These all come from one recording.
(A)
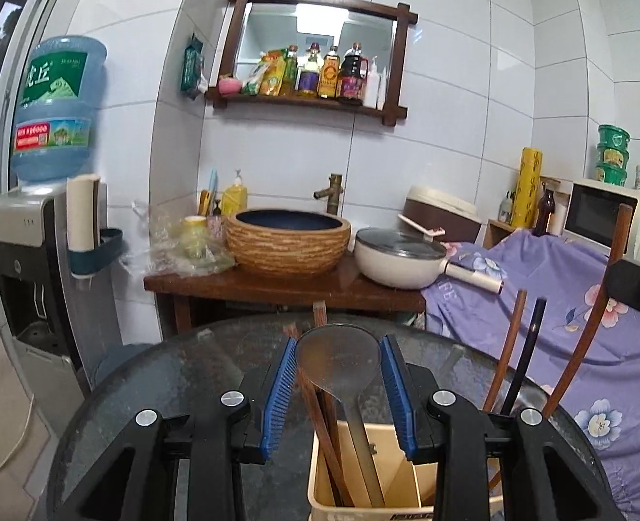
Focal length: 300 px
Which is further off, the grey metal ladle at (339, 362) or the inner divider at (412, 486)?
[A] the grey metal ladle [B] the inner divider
[B] the inner divider
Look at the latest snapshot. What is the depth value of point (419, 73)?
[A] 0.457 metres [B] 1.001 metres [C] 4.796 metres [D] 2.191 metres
[B] 1.001 metres
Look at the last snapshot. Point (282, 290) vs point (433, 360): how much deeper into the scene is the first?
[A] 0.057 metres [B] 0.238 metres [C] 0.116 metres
[B] 0.238 metres
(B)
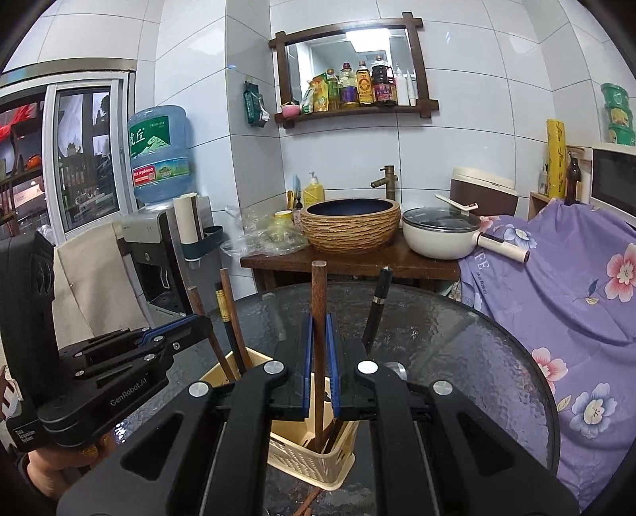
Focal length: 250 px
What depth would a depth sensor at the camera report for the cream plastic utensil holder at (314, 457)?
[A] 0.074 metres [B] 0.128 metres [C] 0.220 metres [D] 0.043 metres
[B] 0.128 metres
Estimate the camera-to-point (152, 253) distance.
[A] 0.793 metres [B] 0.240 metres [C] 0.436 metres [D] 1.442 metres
[A] 0.793 metres
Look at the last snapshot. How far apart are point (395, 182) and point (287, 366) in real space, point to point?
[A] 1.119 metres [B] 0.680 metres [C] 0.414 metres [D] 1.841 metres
[A] 1.119 metres
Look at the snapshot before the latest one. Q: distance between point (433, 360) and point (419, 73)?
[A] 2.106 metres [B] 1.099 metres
[B] 1.099 metres
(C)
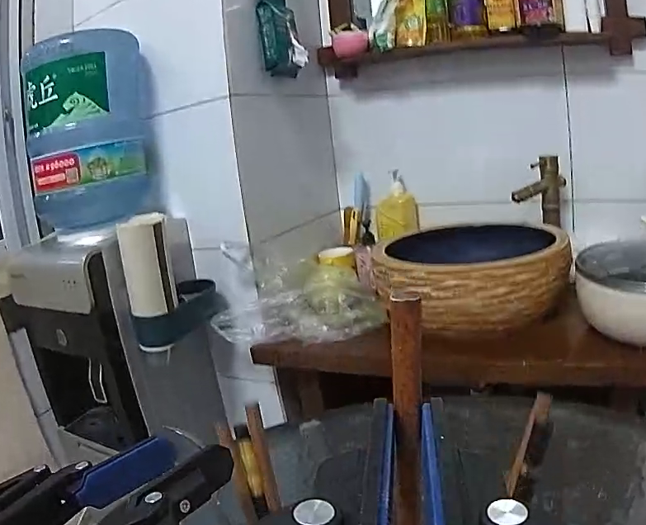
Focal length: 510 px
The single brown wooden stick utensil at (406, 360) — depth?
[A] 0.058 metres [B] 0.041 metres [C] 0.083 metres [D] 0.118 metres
[D] 0.118 metres
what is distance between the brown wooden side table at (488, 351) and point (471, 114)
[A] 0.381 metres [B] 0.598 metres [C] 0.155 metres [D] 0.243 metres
[B] 0.598 metres
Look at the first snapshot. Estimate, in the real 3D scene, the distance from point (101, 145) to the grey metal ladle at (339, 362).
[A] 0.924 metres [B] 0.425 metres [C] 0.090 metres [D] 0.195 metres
[A] 0.924 metres
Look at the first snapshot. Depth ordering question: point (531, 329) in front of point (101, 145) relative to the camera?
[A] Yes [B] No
[A] Yes
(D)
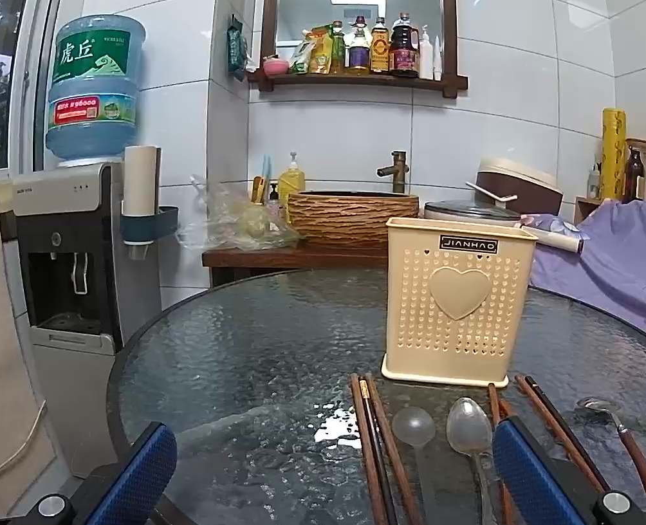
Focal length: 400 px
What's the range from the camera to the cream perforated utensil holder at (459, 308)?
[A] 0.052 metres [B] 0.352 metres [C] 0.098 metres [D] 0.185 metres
[B] 0.352 metres
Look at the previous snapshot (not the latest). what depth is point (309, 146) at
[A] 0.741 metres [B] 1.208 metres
[B] 1.208 metres
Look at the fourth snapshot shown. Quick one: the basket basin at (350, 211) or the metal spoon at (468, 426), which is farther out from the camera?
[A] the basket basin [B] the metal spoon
[A] the basket basin
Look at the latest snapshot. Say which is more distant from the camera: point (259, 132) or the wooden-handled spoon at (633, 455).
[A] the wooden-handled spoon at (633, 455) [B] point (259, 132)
[B] point (259, 132)
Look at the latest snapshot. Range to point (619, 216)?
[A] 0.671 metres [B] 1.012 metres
[B] 1.012 metres
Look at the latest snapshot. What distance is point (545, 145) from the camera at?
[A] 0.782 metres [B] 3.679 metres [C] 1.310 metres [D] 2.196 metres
[C] 1.310 metres
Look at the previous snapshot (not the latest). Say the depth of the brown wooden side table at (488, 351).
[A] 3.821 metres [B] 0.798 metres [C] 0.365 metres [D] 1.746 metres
[B] 0.798 metres
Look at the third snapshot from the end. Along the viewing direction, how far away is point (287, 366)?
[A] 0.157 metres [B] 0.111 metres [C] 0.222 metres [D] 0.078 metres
[D] 0.078 metres
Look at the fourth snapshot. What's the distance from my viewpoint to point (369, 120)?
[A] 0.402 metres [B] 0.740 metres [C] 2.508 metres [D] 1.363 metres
[D] 1.363 metres
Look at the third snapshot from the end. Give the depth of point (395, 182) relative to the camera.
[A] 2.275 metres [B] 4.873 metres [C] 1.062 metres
[C] 1.062 metres
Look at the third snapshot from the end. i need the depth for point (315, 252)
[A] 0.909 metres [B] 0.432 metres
[A] 0.909 metres
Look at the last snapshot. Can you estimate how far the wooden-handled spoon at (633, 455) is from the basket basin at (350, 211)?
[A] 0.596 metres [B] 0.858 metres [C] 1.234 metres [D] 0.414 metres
[B] 0.858 metres
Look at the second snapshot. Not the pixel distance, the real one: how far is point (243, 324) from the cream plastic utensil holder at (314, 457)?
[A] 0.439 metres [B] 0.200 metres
[A] 0.439 metres
